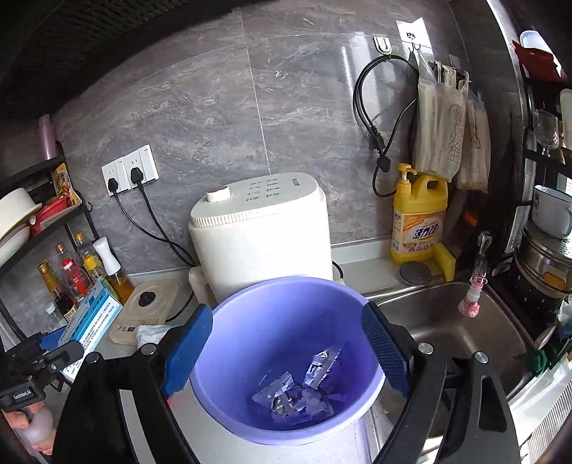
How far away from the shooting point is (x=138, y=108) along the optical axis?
1.207 feet

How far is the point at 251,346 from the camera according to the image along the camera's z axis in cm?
27.5

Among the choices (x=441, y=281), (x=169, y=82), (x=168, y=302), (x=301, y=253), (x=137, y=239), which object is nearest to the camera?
(x=301, y=253)

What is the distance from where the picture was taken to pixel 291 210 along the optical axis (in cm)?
25.6

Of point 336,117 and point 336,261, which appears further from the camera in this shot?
point 336,261

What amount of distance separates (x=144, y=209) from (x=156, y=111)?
9.74 inches

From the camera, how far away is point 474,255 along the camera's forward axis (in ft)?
1.308

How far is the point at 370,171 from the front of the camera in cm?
46.3

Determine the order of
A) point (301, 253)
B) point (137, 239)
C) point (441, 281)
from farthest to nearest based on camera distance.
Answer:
point (137, 239) → point (441, 281) → point (301, 253)

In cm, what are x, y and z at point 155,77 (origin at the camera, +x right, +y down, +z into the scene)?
(-29.2, -35.5, 34.0)

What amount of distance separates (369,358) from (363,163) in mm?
400

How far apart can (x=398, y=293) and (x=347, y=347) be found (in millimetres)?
245

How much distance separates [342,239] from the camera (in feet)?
1.764

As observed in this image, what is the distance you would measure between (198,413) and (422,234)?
1.887 feet

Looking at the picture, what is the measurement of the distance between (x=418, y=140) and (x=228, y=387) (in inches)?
21.72

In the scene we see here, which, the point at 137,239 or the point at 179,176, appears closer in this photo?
the point at 179,176

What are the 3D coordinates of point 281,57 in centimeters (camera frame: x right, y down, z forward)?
(-0.9, -36.1, 34.9)

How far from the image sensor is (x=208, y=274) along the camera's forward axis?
11.87 inches

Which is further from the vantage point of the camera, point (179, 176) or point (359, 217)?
point (359, 217)

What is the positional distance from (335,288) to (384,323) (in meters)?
0.161

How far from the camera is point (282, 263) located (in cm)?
27.6

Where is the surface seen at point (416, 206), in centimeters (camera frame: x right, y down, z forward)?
(28.0, -5.9, 41.4)

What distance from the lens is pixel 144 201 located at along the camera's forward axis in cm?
47.0
